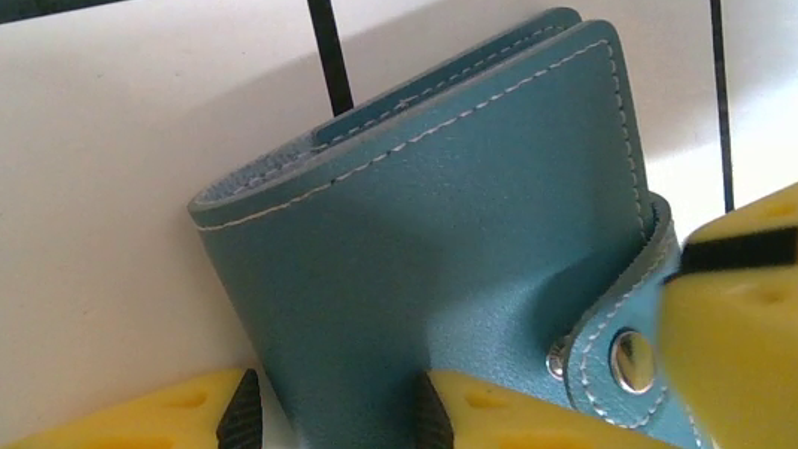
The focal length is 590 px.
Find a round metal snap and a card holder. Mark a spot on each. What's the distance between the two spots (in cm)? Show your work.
Round metal snap: at (627, 360), depth ~ 9.6 cm
Card holder: at (451, 267), depth ~ 8.9 cm
Difference in the image plane ~ 3.5 cm
Depth difference = 9.6 - 8.9 = 0.7 cm
Distance = sqrt(difference in the image plane**2 + depth difference**2) = sqrt(3.5**2 + 0.7**2) = 3.6 cm
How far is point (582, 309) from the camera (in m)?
0.101
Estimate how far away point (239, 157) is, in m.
0.089
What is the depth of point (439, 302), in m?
0.089
